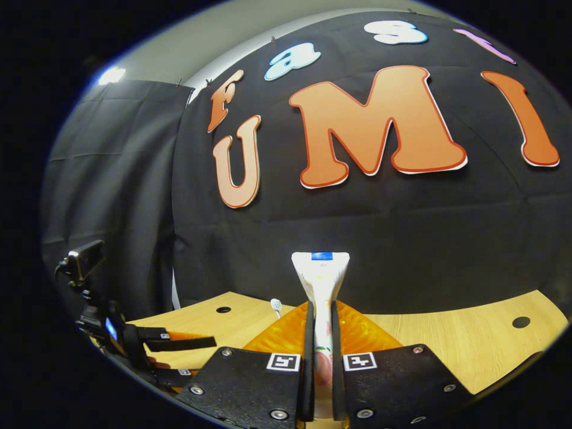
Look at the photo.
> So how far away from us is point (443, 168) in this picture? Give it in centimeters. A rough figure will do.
24
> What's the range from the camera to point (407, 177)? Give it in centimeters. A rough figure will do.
29
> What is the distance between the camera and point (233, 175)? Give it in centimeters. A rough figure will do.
59
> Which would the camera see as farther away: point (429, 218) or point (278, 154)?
point (278, 154)
